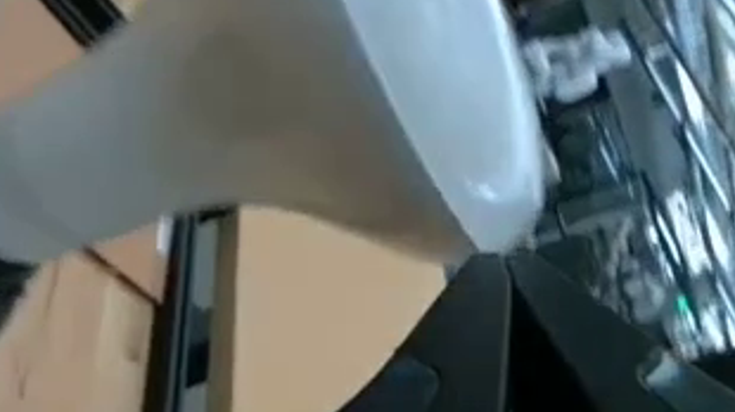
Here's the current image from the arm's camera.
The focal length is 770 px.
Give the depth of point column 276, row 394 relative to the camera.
The depth is 69.4 centimeters.

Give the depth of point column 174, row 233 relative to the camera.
The depth is 63.9 centimeters.

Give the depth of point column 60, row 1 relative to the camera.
The depth is 58.1 centimeters.

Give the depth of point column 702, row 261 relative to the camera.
The depth is 493.0 centimeters.

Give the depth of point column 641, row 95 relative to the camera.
The depth is 482.0 centimeters.

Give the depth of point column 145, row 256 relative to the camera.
The depth is 59.4 centimeters.

